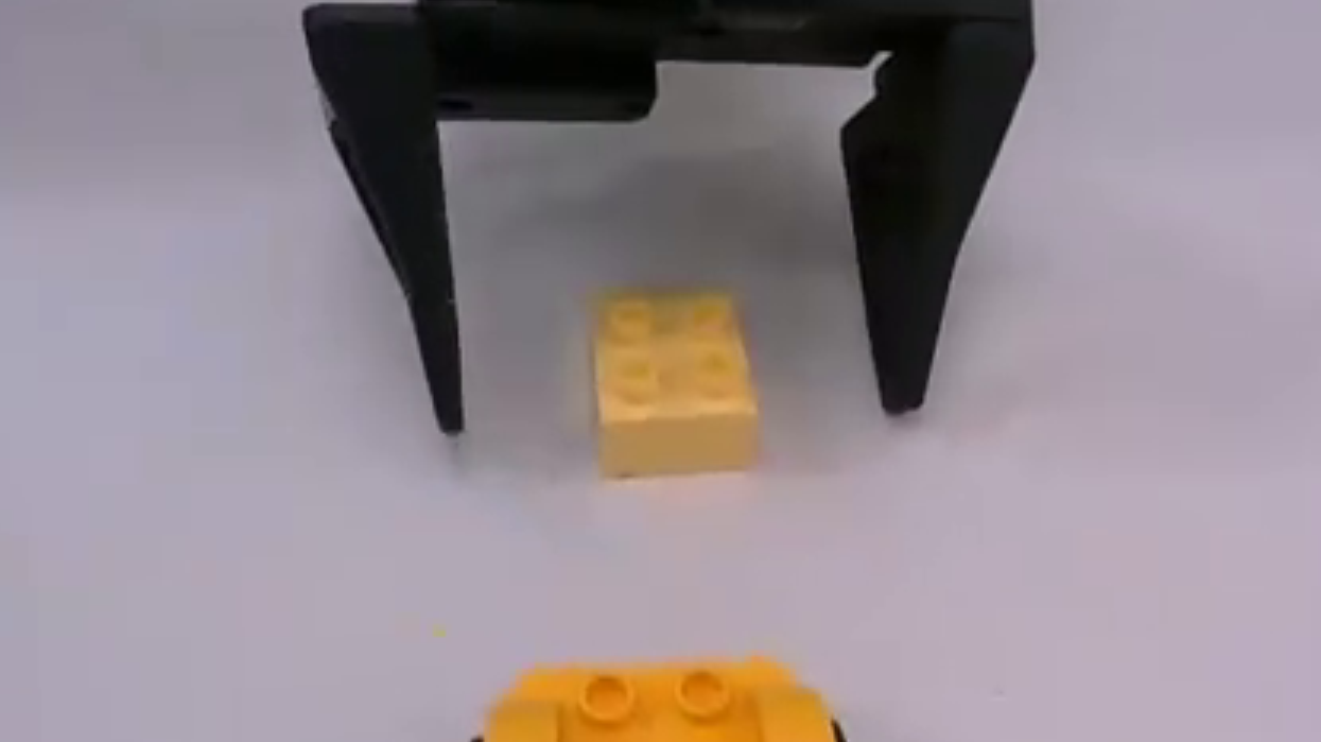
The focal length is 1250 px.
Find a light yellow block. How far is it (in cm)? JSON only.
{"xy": [676, 402], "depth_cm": 25.3}
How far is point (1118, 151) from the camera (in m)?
0.349
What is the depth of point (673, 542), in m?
0.256
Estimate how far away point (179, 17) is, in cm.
34.6
